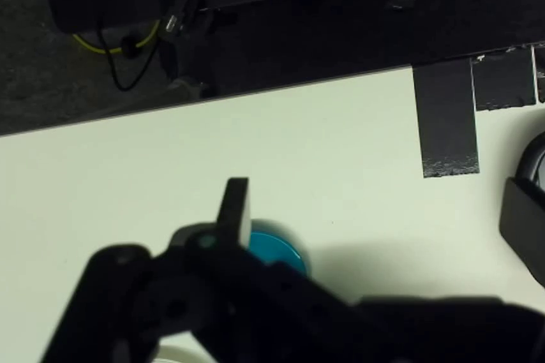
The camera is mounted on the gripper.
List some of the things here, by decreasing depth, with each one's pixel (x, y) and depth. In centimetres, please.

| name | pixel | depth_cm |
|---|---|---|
| black tape strip | [444, 97] | 42.5 |
| black tape strip | [504, 80] | 41.2 |

